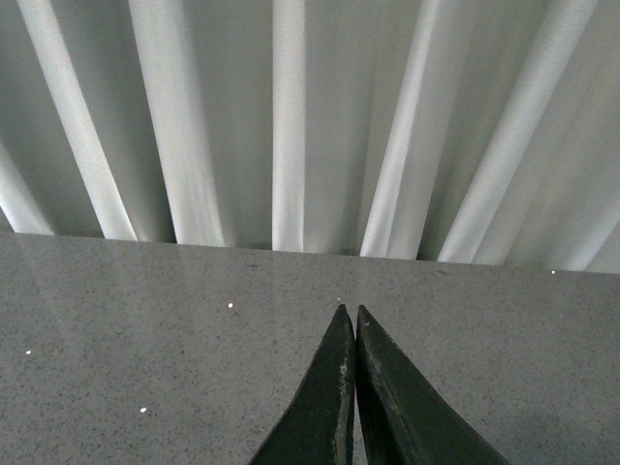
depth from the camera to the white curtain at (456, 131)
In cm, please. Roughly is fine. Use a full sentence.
Measured from the camera, the white curtain at (456, 131) is 49 cm away.

